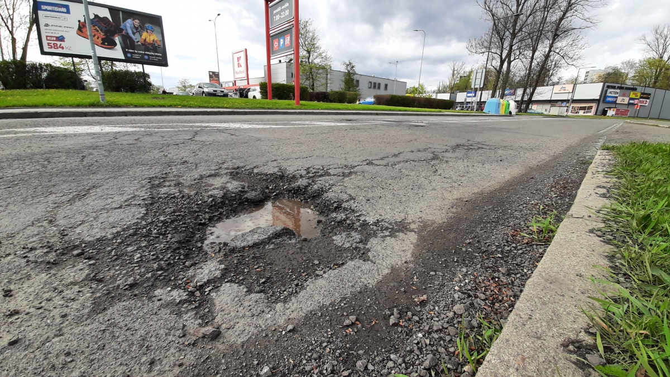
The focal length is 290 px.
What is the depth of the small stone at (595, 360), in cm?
87.8
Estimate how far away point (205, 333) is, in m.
1.135
